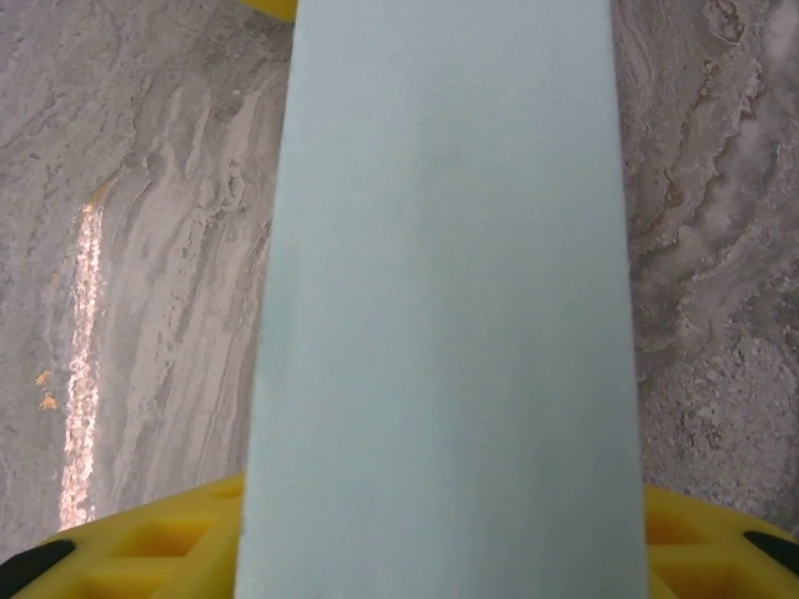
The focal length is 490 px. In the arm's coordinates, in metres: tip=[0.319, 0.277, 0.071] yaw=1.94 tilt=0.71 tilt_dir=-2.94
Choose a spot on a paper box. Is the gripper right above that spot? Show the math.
Paper box: at (443, 313)
Spot straight below the gripper: (406, 484)
Offset right in the picture ≈ -0.001 m
Offset up in the picture ≈ 0.024 m
Picture right, in the arm's axes = (cos(yaw), sin(yaw)) = (cos(1.94), sin(1.94)) = (-0.361, 0.933)
Picture up, in the arm's axes = (-sin(yaw), cos(yaw)) = (-0.933, -0.361)
Move = offset right · picture right + offset up · picture up = -0.001 · (-0.361, 0.933) + 0.024 · (-0.933, -0.361) = (-0.022, -0.010) m
Target = tip + move = (0.319, 0.277) + (-0.022, -0.010) = (0.297, 0.267) m
Length of the move = √((-0.022)² + (-0.010)²) = 0.024 m
Lined up (within 0.02 m)? 0.024 ≥ 0.02, so no
